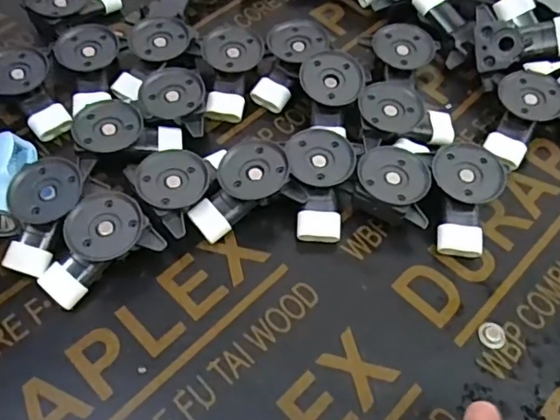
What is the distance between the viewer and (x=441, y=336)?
1.028ft

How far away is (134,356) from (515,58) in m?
0.320

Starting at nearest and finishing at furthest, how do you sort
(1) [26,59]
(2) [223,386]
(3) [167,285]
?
(2) [223,386]
(3) [167,285]
(1) [26,59]

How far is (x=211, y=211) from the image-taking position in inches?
13.21

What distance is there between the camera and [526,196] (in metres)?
0.367

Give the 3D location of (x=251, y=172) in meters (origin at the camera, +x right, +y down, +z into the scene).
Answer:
(-0.017, -0.023, 0.336)

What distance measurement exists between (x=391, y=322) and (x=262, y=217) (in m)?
0.102

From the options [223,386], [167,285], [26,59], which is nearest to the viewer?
[223,386]

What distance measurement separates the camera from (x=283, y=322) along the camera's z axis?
0.313 m

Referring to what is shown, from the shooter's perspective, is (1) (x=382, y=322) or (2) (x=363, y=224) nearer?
(1) (x=382, y=322)

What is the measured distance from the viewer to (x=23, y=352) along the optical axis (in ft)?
0.980

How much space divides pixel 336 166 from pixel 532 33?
17.6cm

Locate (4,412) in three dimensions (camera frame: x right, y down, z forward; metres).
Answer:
(-0.141, 0.103, 0.283)

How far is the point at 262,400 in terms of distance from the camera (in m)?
0.291

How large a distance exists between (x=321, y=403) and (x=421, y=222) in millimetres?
119

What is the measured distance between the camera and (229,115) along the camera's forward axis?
38.3 cm

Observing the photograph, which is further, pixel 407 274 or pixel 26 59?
pixel 26 59

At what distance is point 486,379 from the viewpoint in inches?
11.89

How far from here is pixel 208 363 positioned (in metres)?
0.299

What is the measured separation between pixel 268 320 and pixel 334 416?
61mm

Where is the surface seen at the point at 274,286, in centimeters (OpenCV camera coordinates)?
(-0.4, 4.5, 32.6)

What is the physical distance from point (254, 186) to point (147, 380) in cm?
12.4

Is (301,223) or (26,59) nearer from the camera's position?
(301,223)
